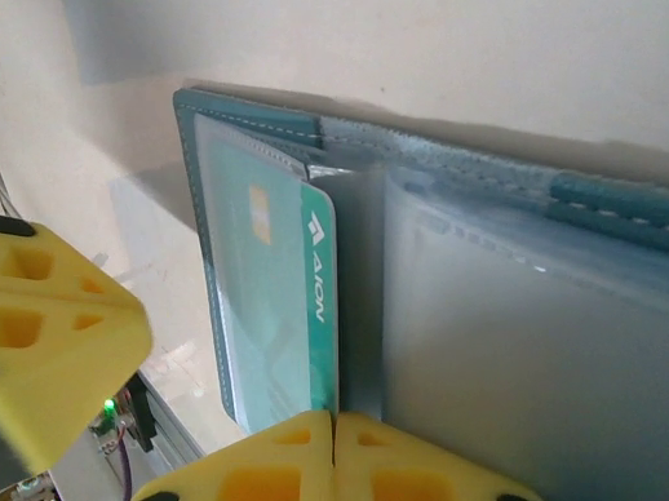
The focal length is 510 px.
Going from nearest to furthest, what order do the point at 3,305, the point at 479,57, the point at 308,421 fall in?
1. the point at 479,57
2. the point at 308,421
3. the point at 3,305

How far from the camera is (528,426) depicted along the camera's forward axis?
0.229 feet

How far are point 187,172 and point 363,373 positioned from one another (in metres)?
0.072

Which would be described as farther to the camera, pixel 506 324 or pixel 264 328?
pixel 264 328

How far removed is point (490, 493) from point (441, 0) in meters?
0.063

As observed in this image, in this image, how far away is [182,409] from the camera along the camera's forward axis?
0.845 ft

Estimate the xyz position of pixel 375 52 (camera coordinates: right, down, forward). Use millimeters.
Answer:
(6, -29, 76)

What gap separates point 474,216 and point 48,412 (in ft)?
0.313

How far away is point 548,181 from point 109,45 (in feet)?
0.484

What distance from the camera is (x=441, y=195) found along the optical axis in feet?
0.229

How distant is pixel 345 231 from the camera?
8.6 cm

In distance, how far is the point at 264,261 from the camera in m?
0.107

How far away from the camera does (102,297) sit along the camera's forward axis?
120 mm

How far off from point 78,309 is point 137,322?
0.013m

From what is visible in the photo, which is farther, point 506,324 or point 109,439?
point 109,439

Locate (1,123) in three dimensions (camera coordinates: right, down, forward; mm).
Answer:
(-260, -100, 392)

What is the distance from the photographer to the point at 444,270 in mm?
72

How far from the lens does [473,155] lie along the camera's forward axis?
67 millimetres

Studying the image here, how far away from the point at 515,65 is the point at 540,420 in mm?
46

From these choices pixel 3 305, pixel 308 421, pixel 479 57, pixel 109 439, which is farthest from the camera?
pixel 109 439

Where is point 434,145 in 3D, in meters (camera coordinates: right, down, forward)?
(0.014, -0.015, 0.071)

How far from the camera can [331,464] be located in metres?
0.071
